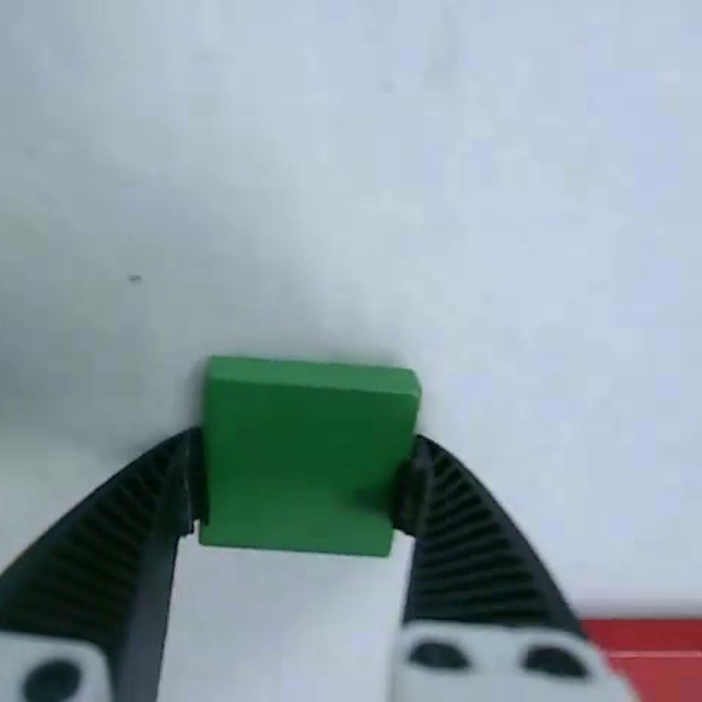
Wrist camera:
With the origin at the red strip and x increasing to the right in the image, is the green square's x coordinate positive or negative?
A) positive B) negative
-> B
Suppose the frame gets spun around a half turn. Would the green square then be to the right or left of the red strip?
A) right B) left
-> A
